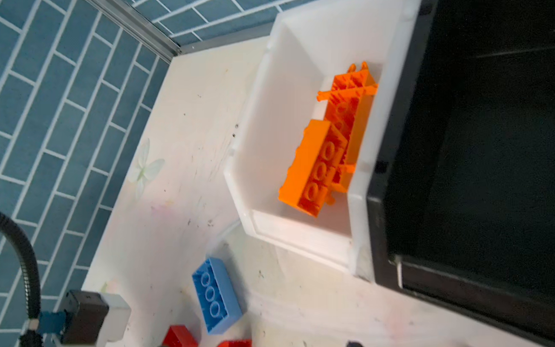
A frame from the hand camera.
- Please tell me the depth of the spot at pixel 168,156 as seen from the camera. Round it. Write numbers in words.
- forty-five centimetres
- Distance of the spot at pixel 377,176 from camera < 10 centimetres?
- no
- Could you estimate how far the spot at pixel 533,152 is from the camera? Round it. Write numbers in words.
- nineteen centimetres
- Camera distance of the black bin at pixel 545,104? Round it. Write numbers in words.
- twenty centimetres
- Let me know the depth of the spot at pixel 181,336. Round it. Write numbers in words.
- twenty-eight centimetres
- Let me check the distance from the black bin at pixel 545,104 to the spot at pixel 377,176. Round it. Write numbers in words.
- twelve centimetres
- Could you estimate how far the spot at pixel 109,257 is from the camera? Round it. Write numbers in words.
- forty-six centimetres
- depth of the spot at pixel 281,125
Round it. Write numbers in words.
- twenty-seven centimetres
